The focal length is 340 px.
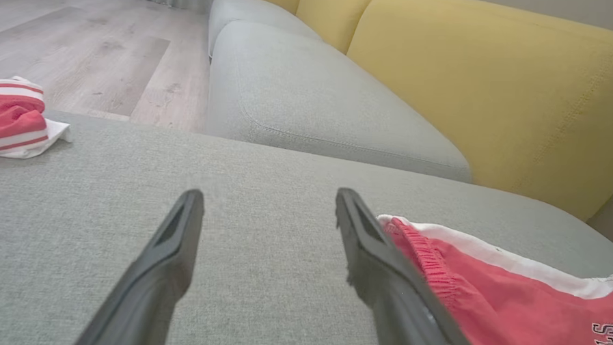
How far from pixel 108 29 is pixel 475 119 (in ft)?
6.782

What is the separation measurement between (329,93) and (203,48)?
66.59 inches

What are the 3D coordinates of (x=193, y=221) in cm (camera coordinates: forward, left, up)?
(8.9, 3.1, -1.3)

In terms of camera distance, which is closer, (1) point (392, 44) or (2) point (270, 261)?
(2) point (270, 261)

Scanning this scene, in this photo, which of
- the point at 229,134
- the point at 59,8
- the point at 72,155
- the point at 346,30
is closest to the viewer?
the point at 72,155

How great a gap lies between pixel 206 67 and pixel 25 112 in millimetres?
1724

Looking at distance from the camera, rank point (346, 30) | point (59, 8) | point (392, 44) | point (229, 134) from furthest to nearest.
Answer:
point (59, 8), point (346, 30), point (392, 44), point (229, 134)

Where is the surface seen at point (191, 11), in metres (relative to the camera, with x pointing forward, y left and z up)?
(3.233, 1.147, 1.619)

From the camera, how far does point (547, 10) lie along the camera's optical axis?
3.573ft

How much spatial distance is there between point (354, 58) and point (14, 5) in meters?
2.023

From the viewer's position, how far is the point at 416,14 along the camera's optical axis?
46.80 inches

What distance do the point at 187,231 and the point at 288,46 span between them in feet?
3.703

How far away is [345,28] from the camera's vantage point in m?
1.686

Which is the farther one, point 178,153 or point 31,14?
point 31,14

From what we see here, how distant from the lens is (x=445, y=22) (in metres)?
1.047

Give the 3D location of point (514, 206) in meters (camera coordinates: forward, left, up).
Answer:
(0.537, -0.315, -0.052)

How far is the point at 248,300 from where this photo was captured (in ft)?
0.717

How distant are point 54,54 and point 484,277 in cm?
175.4

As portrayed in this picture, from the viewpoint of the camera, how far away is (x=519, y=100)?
0.768 meters

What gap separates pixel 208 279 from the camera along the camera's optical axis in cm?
22.2

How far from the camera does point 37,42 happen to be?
140.8 cm

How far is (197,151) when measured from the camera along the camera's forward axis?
0.369 meters
